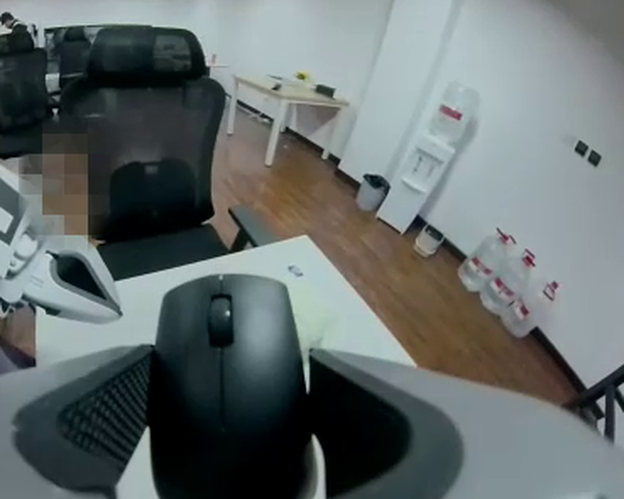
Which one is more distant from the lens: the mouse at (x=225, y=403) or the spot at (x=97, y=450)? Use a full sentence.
From the camera's viewpoint, the farther of the mouse at (x=225, y=403) and the spot at (x=97, y=450) is the mouse at (x=225, y=403).
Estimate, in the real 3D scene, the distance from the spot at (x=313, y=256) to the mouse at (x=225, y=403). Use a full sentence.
The vector from the spot at (x=313, y=256) to the mouse at (x=225, y=403) has a length of 1.8 feet.
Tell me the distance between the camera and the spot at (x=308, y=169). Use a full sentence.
The distance between the camera and the spot at (x=308, y=169) comes out to 9.2 feet.
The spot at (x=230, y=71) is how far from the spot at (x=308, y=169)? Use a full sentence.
The distance of the spot at (x=308, y=169) from the spot at (x=230, y=71) is about 8.9 feet.
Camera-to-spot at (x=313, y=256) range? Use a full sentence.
The depth of the spot at (x=313, y=256) is 2.0 feet.
